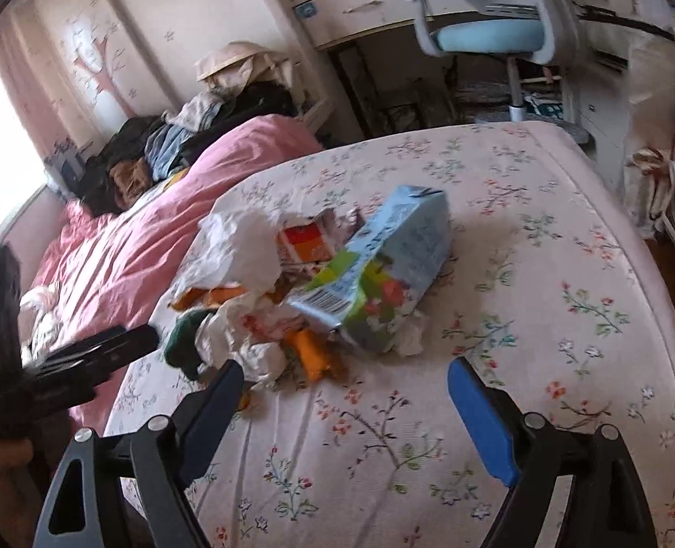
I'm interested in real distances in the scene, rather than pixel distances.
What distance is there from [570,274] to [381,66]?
1.450m

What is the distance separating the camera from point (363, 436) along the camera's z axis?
0.470 feet

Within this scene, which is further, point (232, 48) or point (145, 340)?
point (232, 48)

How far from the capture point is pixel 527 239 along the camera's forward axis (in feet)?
0.599

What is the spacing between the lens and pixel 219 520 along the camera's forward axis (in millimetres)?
126

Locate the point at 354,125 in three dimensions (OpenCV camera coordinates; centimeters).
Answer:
(6.6, -59.3, 106.0)

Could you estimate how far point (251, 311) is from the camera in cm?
20.3

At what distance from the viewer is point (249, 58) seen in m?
0.691

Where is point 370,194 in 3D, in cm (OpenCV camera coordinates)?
(3.4, -8.3, 29.8)

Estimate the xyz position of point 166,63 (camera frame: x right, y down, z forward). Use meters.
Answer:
(-0.721, -0.894, 0.836)

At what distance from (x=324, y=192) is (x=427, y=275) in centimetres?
19.7

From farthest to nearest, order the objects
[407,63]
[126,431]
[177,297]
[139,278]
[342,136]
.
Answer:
[407,63], [342,136], [139,278], [177,297], [126,431]

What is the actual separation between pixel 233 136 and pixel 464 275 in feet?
1.939

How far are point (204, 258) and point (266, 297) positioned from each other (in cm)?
5.4

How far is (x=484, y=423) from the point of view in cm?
7.3

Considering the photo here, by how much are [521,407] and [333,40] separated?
1.072m

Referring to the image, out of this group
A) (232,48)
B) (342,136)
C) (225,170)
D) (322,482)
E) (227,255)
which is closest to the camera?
(322,482)

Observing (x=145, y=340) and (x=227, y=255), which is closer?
(x=145, y=340)

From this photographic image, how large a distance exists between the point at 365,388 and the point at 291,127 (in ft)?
1.925

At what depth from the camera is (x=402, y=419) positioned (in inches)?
5.57

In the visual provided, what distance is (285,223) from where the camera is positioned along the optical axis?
0.248m

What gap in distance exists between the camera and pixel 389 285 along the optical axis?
0.163 meters

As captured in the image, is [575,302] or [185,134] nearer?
[575,302]
